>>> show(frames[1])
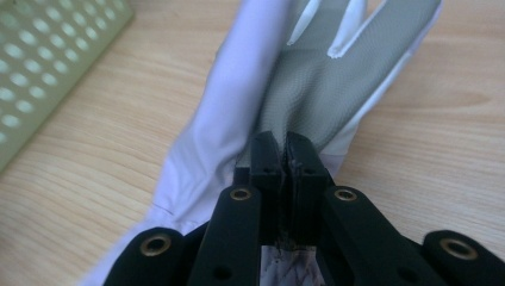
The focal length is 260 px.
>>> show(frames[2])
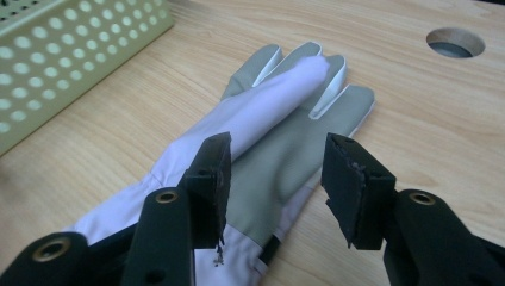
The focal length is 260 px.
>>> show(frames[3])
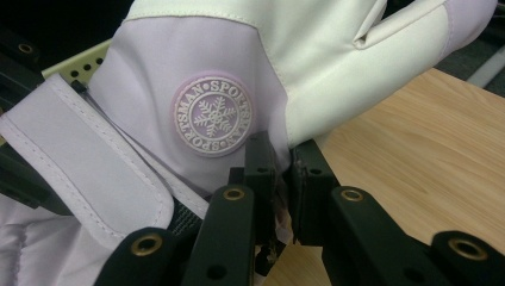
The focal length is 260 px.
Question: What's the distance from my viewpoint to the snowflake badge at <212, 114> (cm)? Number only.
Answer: 8.9

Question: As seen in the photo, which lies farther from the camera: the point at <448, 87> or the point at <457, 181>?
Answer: point at <448, 87>

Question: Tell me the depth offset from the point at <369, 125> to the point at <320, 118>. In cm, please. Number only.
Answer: -21.6

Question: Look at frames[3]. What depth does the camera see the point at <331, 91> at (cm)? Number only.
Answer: 9.1

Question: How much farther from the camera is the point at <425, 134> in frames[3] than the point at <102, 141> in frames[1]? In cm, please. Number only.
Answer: 9.6

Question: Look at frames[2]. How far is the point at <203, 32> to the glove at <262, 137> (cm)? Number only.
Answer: 19.6

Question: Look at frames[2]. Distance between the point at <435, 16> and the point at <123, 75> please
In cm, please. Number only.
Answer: 34.8

